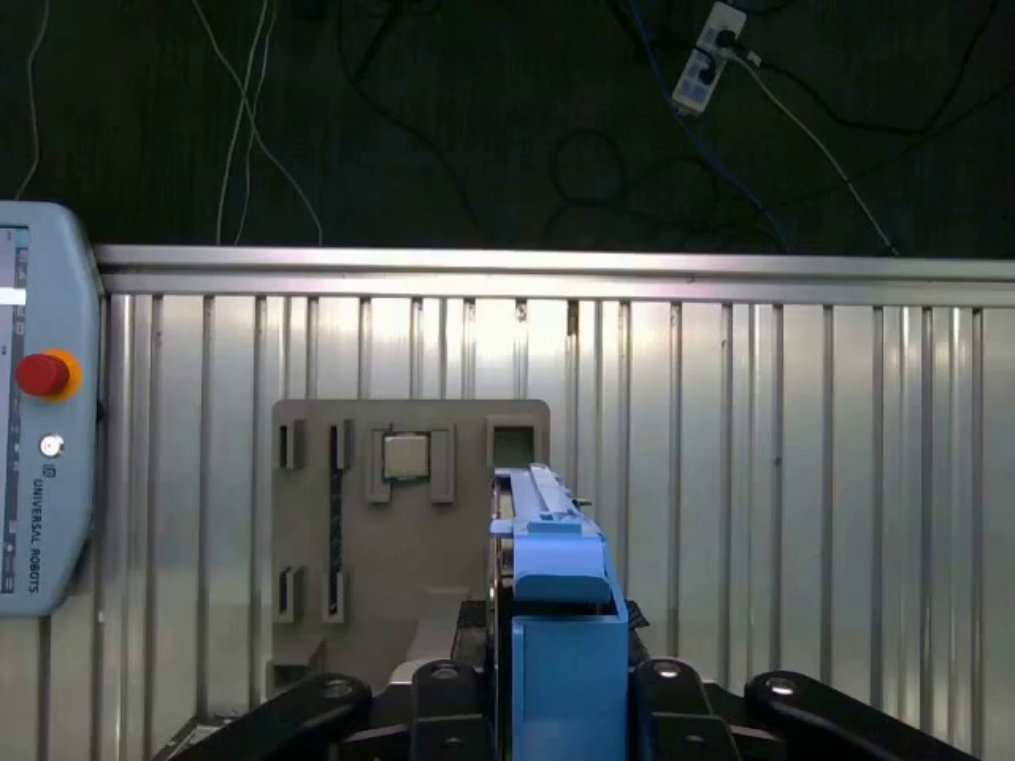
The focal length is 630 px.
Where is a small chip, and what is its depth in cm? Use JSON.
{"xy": [405, 457], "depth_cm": 46.3}
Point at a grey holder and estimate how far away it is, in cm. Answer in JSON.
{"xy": [341, 525], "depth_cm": 47.0}
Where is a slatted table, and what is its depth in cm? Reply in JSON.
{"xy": [793, 508], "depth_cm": 48.7}
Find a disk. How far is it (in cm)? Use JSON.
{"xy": [547, 525], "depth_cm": 13.8}
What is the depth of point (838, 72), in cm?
134.7
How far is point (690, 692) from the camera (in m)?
0.107
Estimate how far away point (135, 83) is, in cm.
132.3
